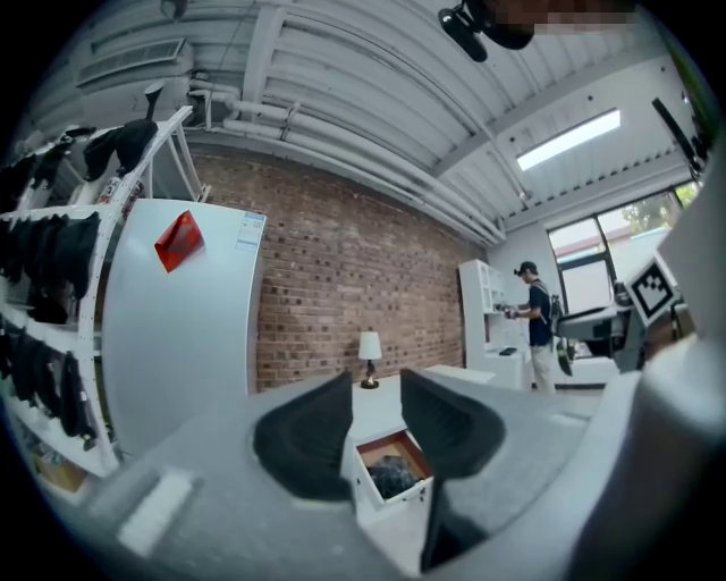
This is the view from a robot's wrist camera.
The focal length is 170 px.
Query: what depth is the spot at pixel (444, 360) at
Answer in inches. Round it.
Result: 65
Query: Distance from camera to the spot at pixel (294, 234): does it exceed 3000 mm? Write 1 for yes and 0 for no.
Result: 0
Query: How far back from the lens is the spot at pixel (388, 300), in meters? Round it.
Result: 1.43
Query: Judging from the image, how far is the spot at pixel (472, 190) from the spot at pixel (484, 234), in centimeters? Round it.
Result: 71
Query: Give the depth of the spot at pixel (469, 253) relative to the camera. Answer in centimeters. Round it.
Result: 236
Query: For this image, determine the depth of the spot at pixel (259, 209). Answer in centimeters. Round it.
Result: 101
